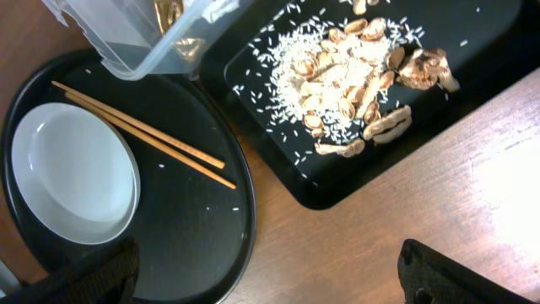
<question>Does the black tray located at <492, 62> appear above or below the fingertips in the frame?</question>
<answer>In the frame, the black tray located at <492, 62> is above the fingertips.</answer>
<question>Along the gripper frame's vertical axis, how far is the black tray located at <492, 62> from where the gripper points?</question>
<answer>The up/down move of the end effector in its own frame that lines it up with the black tray located at <492, 62> is 43 millimeters up.</answer>
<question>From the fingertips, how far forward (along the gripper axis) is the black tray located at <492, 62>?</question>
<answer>In the pointing direction, the distance still to close between the jaws and the black tray located at <492, 62> is 178 millimeters.</answer>
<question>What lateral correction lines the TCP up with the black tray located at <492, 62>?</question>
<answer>Laterally, the black tray located at <492, 62> lies away from the gripper tips by 195 millimeters right.</answer>
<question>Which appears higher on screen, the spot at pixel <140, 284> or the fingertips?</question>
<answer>The fingertips are higher in the picture.</answer>
